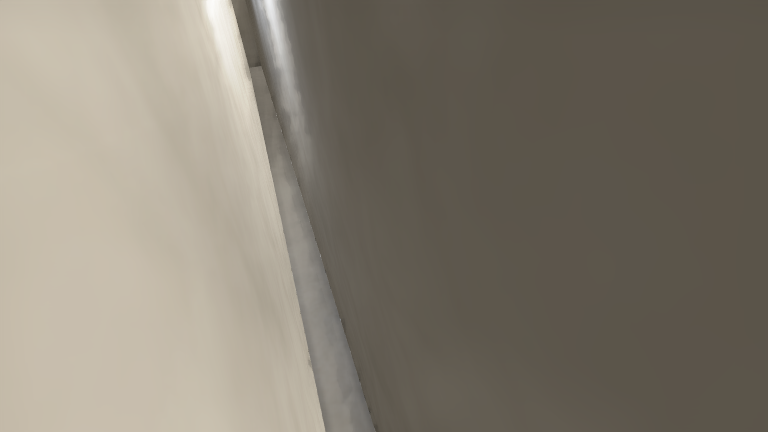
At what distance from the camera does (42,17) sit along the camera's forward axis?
22.0 cm

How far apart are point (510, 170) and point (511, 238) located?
0.048 meters

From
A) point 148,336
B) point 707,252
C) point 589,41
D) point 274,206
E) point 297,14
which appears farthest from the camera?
point 274,206

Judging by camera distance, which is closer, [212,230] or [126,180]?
[126,180]

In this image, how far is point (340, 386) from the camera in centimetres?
214.3

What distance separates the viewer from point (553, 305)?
0.225 m

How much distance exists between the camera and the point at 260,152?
2.738m

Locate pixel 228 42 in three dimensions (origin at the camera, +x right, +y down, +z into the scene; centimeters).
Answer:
(-93.4, -104.2, 220.6)

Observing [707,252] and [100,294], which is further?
[100,294]

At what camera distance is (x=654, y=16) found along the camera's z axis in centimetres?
13.0

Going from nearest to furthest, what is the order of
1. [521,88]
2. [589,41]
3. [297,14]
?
[589,41], [521,88], [297,14]

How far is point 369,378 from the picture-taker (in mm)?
1525

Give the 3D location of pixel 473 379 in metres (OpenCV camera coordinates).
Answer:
(0.094, 0.172, 0.386)

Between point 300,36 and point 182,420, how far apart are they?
973 mm

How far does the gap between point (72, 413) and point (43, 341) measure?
35mm

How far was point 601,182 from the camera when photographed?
0.169 metres

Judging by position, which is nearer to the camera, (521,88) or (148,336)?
(521,88)

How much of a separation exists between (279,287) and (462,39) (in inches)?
50.67

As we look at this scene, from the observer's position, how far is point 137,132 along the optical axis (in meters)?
0.328

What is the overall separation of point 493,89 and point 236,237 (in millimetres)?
609

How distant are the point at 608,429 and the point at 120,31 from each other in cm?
50.1

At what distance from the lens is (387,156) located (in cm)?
48.8

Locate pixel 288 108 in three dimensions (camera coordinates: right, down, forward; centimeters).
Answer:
(-60.0, -67.6, 230.8)
